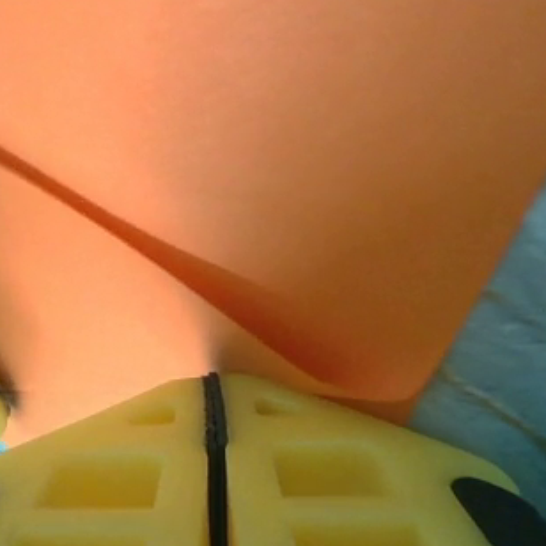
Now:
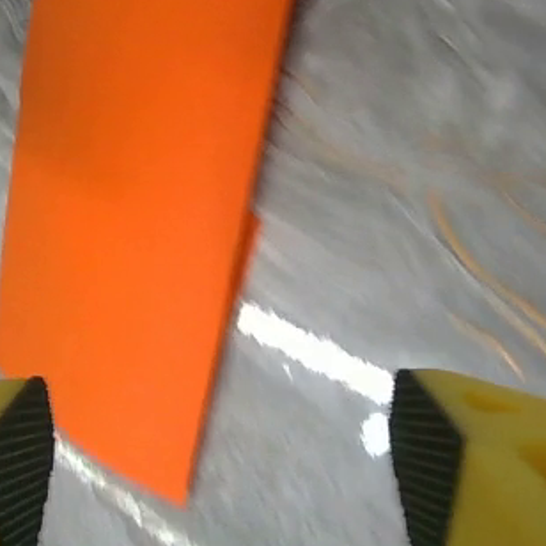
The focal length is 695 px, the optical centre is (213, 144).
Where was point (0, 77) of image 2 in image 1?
out of view
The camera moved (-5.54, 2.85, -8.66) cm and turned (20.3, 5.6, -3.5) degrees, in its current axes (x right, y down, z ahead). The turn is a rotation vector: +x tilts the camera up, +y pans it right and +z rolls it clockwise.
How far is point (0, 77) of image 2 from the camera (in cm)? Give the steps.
Same point in image 1: out of view, so can't triangulate
Depth by eye ≈ 23.7 cm
